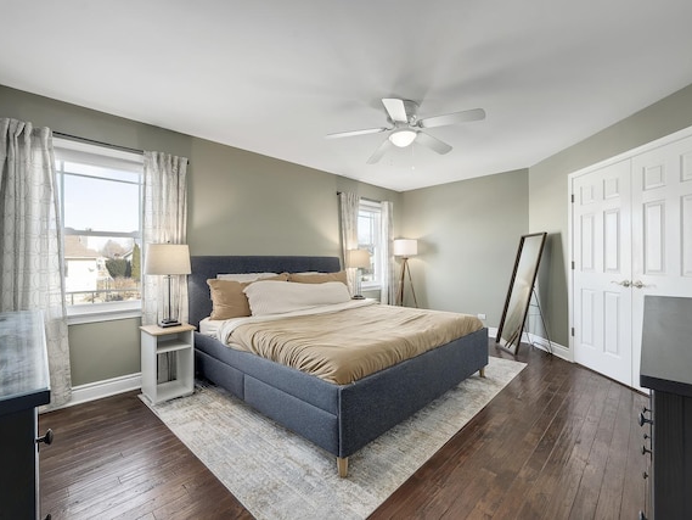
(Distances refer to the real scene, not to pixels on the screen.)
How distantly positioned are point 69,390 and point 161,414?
89 centimetres

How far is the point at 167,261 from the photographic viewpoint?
2.98m

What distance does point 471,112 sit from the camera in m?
2.29

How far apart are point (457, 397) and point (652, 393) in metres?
2.36

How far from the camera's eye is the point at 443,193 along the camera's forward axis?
5.79 meters

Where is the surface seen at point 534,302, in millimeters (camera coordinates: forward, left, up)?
(4567, -2796, -632)

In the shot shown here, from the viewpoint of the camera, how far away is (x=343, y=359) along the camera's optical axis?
1979 millimetres

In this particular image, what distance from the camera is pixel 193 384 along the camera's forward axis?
3.13 metres

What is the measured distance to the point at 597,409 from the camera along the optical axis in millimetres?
2606

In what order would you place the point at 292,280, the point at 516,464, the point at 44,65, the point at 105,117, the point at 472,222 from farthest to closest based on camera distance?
the point at 472,222 → the point at 292,280 → the point at 105,117 → the point at 44,65 → the point at 516,464

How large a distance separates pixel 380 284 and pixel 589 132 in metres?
3.84

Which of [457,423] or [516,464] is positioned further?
[457,423]

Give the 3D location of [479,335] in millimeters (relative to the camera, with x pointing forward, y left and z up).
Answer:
(3241, -1402, -787)

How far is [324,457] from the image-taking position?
207cm

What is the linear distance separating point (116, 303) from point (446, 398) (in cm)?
334

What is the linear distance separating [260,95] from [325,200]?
2.40 m

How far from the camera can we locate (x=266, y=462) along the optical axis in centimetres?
203

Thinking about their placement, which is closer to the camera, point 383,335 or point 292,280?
point 383,335

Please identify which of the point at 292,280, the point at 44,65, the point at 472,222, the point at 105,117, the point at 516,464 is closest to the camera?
the point at 516,464

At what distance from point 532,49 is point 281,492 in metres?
3.10

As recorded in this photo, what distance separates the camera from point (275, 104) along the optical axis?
2822 mm

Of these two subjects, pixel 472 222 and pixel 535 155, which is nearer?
pixel 535 155

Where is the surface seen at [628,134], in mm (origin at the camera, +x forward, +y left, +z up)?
(3041, -2811, 1243)
